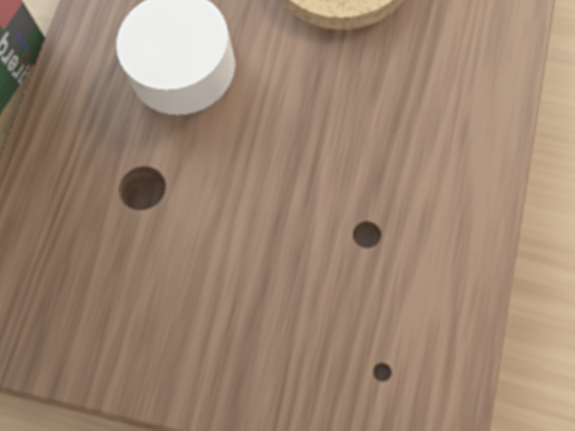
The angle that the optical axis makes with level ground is 70°.
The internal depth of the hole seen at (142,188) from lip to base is 1.1 cm.
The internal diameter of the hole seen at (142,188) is 1.4 cm.
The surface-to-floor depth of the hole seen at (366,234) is 0.6 cm.
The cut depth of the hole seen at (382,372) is 0.6 cm.
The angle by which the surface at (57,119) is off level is 0°.
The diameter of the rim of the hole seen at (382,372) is 0.5 cm.
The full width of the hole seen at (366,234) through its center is 0.8 cm.
